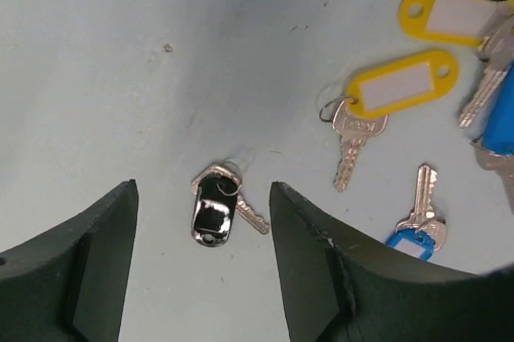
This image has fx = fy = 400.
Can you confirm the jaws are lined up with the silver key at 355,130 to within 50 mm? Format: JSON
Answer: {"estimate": false}
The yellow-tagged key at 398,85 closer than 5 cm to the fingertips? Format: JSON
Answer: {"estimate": false}
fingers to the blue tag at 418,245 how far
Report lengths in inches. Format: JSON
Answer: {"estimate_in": 5.3}
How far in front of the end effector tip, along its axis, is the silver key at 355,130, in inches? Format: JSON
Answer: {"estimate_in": 1.6}
